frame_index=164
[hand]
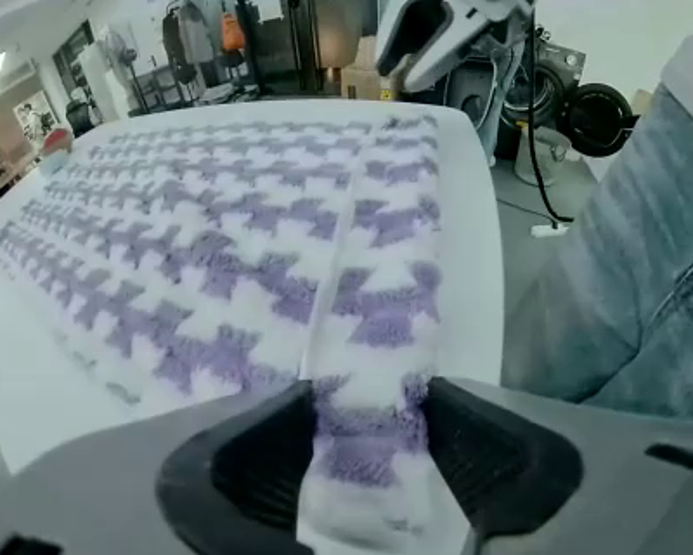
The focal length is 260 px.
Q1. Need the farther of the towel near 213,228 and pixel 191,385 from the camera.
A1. the towel near 213,228

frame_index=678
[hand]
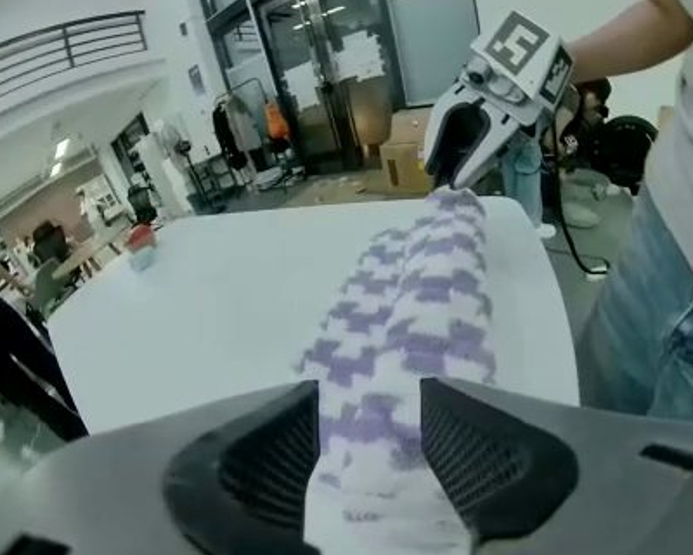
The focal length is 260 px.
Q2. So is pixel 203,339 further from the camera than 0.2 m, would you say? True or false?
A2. true

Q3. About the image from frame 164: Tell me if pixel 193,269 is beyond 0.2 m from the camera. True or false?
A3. false

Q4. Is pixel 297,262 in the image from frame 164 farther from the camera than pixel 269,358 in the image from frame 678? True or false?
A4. false

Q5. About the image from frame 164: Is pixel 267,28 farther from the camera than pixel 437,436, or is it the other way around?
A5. pixel 267,28

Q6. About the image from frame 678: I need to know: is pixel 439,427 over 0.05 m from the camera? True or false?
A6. true

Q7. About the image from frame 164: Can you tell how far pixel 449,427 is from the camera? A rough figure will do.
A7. about 0.07 m

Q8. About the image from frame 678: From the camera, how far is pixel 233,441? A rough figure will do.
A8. about 0.06 m

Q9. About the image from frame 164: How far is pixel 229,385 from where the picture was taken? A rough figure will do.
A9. about 0.11 m

